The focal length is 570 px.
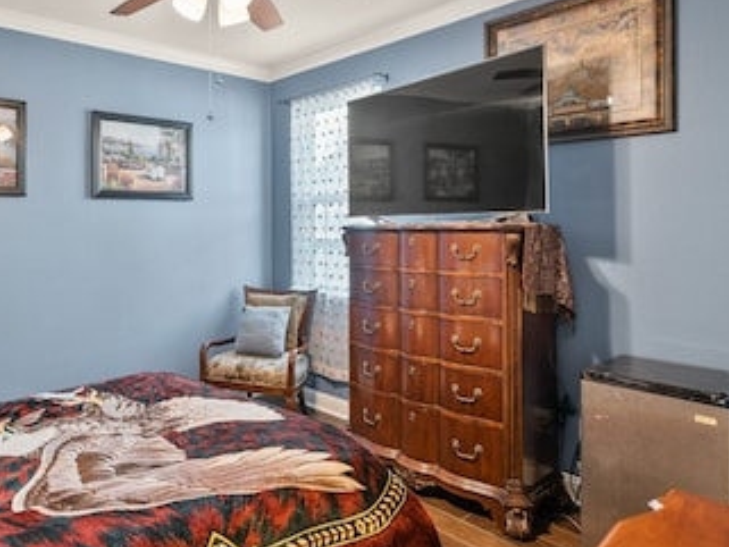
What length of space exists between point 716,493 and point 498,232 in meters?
1.24

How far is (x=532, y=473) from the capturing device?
2949mm

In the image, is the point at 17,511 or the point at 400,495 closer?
the point at 17,511

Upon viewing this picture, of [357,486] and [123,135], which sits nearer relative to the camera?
[357,486]

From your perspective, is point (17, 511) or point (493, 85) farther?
point (493, 85)

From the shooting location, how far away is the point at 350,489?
187 centimetres

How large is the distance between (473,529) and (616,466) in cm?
74

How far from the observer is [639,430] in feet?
8.18

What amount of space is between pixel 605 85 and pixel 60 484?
2929mm

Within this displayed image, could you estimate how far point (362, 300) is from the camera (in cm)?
343

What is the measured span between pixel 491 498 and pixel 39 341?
273 cm

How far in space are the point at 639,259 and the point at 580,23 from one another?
1.21 meters

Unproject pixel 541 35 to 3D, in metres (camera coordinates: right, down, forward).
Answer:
(0.89, -1.26, 3.19)

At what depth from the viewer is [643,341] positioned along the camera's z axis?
2990 millimetres

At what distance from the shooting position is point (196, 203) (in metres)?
4.21

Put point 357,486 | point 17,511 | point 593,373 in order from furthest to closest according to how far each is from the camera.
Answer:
point 593,373 > point 357,486 > point 17,511

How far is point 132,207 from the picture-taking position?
3.81 meters

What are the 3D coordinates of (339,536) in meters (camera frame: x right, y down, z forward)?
(-0.09, 0.78, 1.75)

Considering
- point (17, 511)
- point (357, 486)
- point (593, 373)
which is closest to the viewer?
point (17, 511)

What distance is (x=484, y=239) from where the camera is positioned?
284cm

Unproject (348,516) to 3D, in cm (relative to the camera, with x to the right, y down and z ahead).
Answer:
(-7, 74, 181)

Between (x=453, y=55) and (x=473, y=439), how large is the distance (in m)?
2.21

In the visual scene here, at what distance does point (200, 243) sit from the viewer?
4.24m
